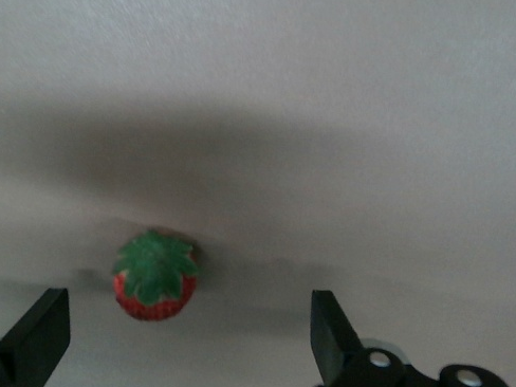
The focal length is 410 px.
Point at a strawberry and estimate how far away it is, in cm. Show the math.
Position in the image: (155, 269)
Edges: (155, 231), (155, 319)
Apparent span = 319 - 231 = 88 px
True span: about 3.2 cm
Depth = focal length * true span / apparent span = 410 * 3.2 / 88 = 14.9 cm
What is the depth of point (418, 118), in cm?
16.8
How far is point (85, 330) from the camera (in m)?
0.17
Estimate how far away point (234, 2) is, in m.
0.15
